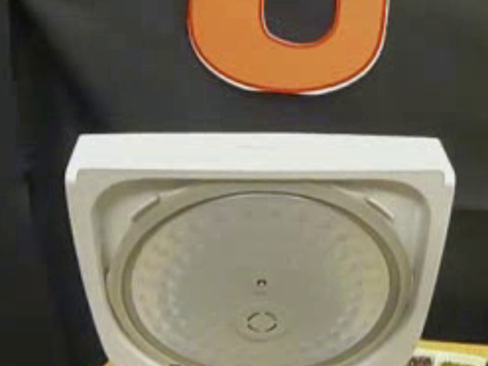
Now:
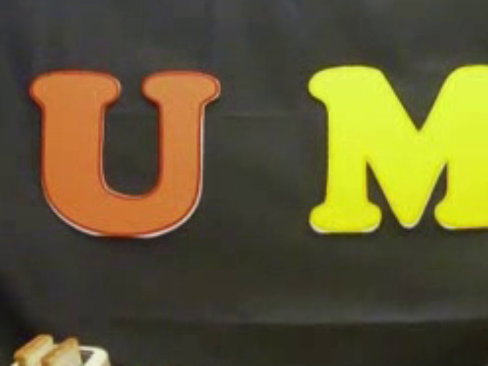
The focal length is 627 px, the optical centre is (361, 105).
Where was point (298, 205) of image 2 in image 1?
out of view
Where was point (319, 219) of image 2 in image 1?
out of view
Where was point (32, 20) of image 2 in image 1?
out of view
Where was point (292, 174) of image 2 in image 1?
out of view
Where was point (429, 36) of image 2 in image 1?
out of view
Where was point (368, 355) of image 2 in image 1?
out of view
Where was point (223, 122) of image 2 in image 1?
out of view
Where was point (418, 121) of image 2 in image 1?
out of view
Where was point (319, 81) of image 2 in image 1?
out of view
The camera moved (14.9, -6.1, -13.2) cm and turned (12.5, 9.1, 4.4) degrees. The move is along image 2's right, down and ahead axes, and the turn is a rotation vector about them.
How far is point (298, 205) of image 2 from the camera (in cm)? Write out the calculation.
Match in image 1: out of view, so can't triangulate
Depth by eye ≈ 95.2 cm
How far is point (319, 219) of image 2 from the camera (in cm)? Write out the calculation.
Match in image 1: out of view, so can't triangulate
Depth by eye ≈ 95.2 cm
